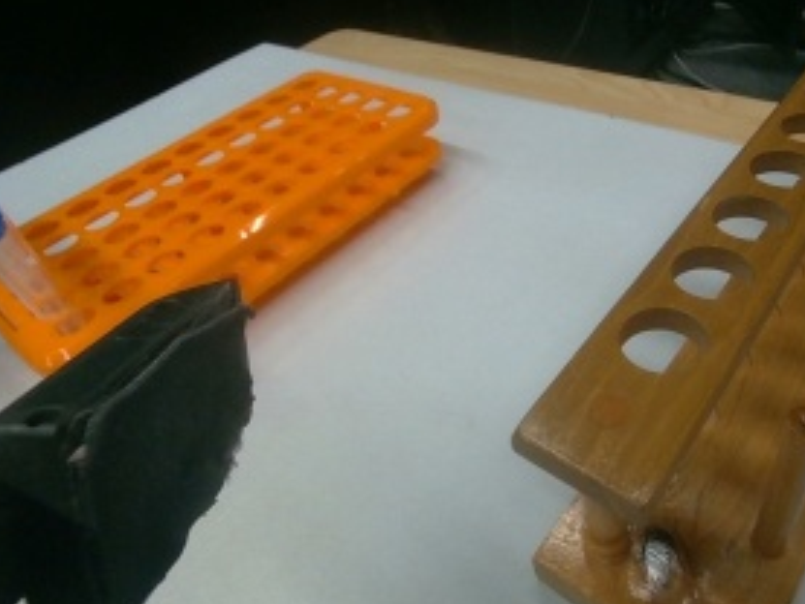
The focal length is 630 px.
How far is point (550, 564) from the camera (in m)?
0.195
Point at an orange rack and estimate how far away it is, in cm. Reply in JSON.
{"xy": [248, 196], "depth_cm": 32.4}
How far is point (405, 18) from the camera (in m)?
1.596
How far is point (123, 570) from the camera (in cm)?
6.2
